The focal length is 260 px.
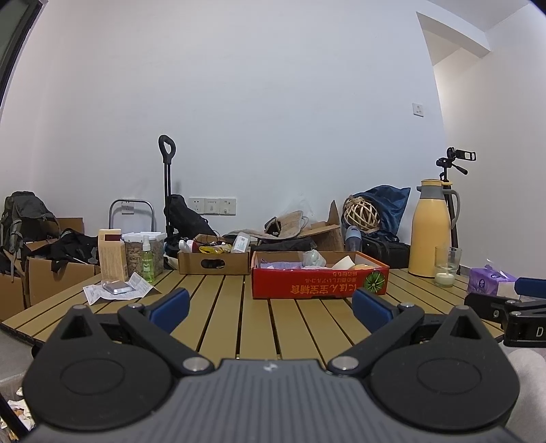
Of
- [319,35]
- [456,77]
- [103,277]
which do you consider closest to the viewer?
[103,277]

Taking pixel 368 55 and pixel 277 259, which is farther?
pixel 368 55

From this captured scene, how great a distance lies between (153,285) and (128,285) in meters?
0.07

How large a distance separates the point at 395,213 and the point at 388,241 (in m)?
0.15

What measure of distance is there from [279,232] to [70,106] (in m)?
1.63

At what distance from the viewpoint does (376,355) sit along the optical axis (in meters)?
0.06

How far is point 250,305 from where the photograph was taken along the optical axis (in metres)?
0.52

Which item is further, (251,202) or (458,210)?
(251,202)

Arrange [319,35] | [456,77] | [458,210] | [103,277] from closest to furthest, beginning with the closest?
[103,277], [458,210], [319,35], [456,77]

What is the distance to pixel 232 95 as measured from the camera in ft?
4.22

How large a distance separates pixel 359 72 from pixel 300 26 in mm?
496

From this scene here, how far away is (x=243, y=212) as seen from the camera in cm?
134.7

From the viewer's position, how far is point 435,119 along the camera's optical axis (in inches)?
54.39

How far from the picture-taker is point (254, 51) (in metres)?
1.27

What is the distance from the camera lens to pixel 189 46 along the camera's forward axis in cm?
123.2

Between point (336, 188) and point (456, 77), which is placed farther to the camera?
point (456, 77)

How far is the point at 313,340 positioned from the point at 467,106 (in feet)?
9.60

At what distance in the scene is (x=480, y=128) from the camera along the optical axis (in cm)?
174.6

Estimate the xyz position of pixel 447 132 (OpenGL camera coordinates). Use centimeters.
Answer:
(199.7, 108.3, -223.3)

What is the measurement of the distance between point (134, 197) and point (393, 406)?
149.5 centimetres

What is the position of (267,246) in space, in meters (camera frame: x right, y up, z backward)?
(-0.014, -0.065, -0.872)

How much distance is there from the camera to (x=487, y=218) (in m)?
1.72

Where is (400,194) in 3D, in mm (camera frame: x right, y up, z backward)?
(662, 169, -1191)
